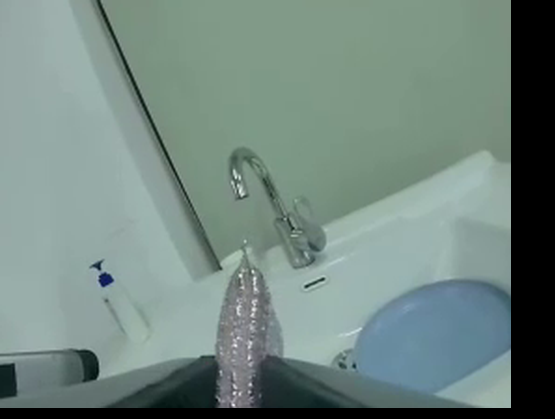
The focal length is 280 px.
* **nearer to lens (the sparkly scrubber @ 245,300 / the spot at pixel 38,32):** the sparkly scrubber @ 245,300
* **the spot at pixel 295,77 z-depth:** 71.4 cm
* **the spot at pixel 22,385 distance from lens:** 10.7 cm
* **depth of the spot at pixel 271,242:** 76.3 cm
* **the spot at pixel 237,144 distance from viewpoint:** 74.3 cm
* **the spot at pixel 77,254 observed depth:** 64.3 cm
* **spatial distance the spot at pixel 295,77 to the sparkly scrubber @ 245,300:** 72.4 cm
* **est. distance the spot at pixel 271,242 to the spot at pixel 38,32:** 87.4 cm
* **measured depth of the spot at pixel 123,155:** 60.6 cm
